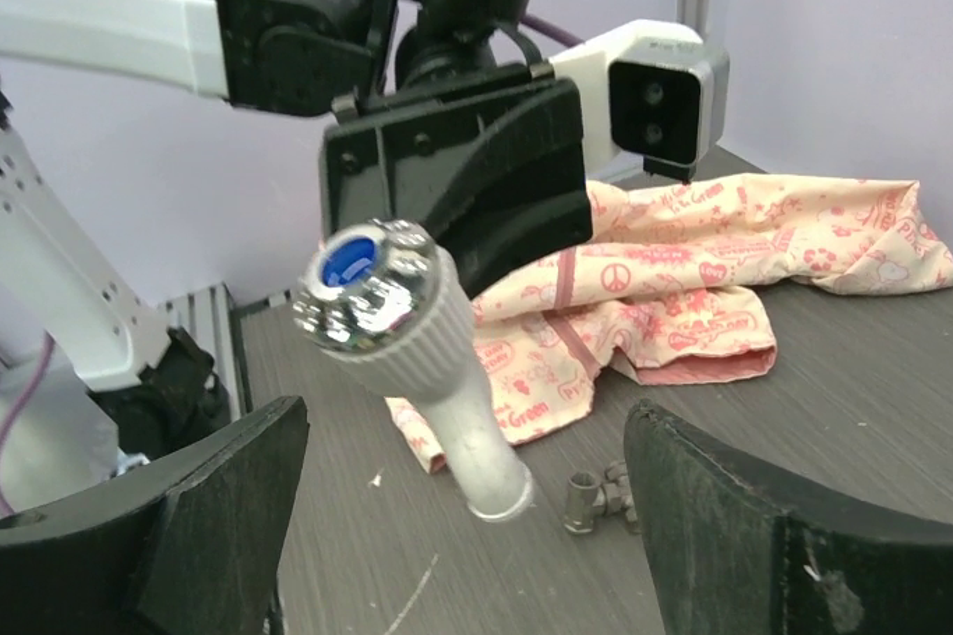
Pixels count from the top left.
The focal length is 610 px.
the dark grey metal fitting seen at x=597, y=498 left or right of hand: Right.
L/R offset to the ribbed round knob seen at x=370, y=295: Left by 1.9 cm.
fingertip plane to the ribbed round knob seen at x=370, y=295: 1.0 cm.
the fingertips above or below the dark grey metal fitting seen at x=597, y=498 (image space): Above.
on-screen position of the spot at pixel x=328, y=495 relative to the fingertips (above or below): Below.
